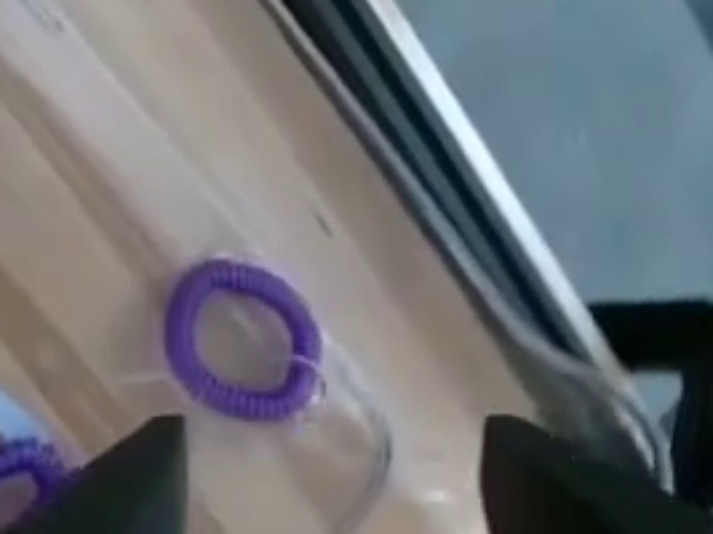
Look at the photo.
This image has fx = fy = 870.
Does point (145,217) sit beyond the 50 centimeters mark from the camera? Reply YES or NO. NO
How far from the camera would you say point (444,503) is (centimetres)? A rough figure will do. Roughly 32 centimeters.
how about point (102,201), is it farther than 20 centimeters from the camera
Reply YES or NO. YES
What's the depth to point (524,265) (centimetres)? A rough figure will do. Around 34 centimeters.
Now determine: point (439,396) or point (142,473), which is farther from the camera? That's point (439,396).
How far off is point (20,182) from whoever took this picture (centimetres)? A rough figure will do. Close to 26 centimeters.
